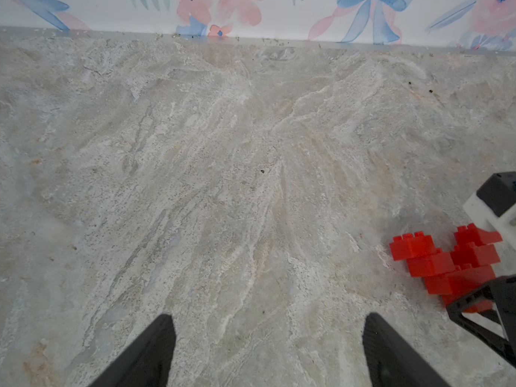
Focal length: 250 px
Sideways adjustment for the stepped red assembly at 455,272? Measure in cm. Number only. Count right as positive. -> 19.9
Ignoring left-right and up-down, how far ahead of the fingers along the gripper's axis is the stepped red assembly at 455,272? Measure in cm. Number only. -> 13.5
